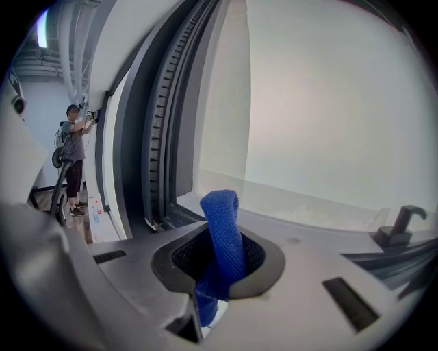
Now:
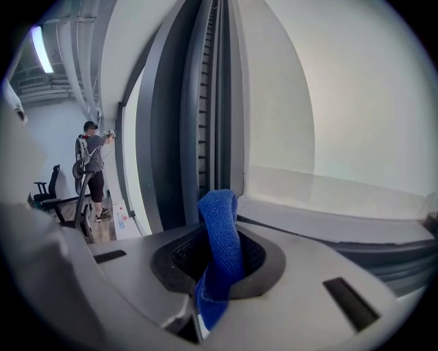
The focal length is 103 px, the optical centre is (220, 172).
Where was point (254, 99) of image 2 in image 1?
[208, 115]
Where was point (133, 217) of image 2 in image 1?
[108, 212]
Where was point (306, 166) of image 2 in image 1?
[239, 171]
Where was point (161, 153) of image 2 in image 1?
[128, 154]
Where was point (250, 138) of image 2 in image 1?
[201, 146]
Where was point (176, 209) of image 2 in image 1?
[137, 196]
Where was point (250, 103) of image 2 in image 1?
[204, 117]
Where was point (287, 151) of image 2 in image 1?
[225, 159]
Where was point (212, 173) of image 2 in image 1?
[161, 172]
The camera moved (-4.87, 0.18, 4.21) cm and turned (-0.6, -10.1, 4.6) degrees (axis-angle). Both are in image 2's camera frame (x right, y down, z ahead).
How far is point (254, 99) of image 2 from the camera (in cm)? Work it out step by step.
In image 1: (208, 115)
Lens distortion: too large to triangulate
Estimated depth ≈ 12.4 cm
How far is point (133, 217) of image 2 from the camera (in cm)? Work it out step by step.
In image 1: (108, 212)
Lens distortion: too large to triangulate
Estimated depth ≈ 123.6 cm
